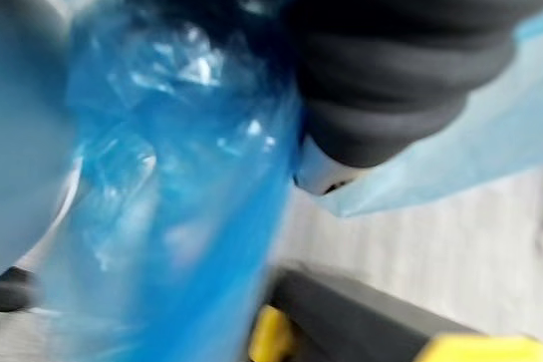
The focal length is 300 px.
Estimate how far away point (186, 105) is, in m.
0.070
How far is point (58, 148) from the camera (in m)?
0.109
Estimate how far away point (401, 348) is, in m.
0.403
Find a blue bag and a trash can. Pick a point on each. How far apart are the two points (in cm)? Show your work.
Blue bag: at (169, 203), depth ≈ 7.4 cm
Trash can: at (378, 352), depth ≈ 42.3 cm
Offset in the image plane ≈ 32.0 cm
Depth offset = 42.3 − 7.4 = 34.9 cm
Straight-line distance = √(offset in the image plane² + depth offset²) = √(32.0² + 34.9²) = 47.3 cm
